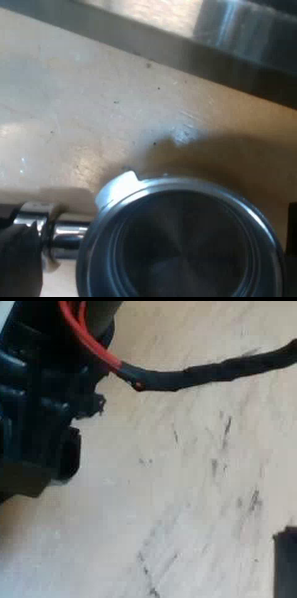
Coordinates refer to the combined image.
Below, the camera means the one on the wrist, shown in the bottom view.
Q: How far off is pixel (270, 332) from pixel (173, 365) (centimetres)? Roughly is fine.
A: 7 cm.
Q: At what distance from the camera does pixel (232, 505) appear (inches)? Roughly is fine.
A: 16 in.
